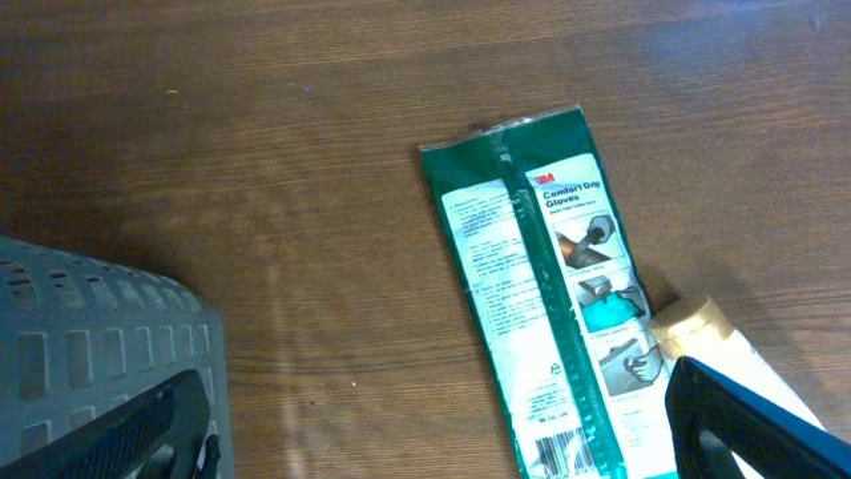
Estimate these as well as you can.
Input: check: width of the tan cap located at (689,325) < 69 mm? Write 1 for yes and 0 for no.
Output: 1
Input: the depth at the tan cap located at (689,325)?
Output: ~295 mm
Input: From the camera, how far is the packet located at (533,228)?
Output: ~339 mm
